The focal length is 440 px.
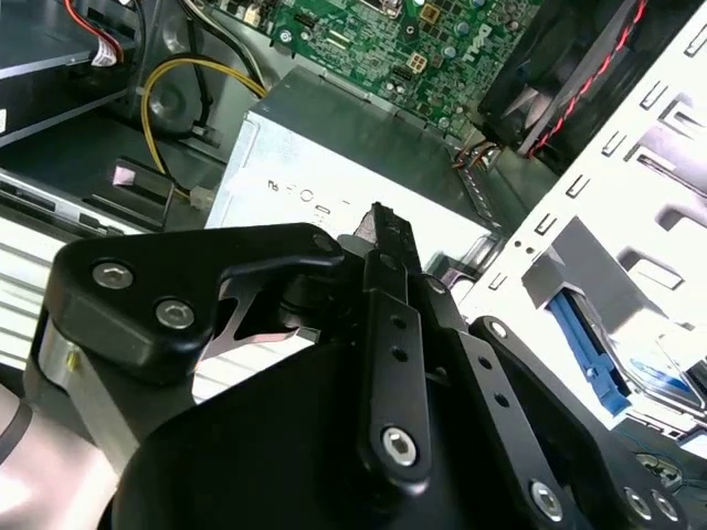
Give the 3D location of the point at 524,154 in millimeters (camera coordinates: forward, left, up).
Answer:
(201, -79, 50)

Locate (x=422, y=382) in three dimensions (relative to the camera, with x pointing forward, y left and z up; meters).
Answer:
(0.082, -0.013, -0.023)

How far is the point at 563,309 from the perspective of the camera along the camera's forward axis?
36.9cm

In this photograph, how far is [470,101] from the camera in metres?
0.324

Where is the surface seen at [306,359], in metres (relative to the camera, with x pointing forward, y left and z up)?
(0.085, 0.009, -0.019)

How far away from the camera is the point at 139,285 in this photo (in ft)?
0.257

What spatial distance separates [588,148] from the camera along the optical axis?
18.5cm

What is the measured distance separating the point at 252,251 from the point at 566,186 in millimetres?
154

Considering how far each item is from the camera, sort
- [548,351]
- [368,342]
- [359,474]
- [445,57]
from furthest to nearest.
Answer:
[548,351] > [445,57] > [368,342] > [359,474]

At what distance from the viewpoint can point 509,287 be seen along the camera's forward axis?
0.226 meters

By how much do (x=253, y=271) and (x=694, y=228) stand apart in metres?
0.416

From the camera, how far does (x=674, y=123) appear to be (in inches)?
12.32

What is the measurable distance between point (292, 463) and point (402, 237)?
0.320ft

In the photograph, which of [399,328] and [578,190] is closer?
[399,328]

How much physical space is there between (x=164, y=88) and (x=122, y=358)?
0.320 meters

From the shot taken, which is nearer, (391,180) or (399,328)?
(399,328)

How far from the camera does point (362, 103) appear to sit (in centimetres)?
32.6

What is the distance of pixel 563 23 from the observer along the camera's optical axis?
21.3cm

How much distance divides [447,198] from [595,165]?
0.235 feet

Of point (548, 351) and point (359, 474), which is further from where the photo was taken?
point (548, 351)

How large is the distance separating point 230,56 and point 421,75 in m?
0.141

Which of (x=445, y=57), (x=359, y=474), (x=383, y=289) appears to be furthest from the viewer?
(x=445, y=57)

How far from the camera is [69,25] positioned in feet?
0.905
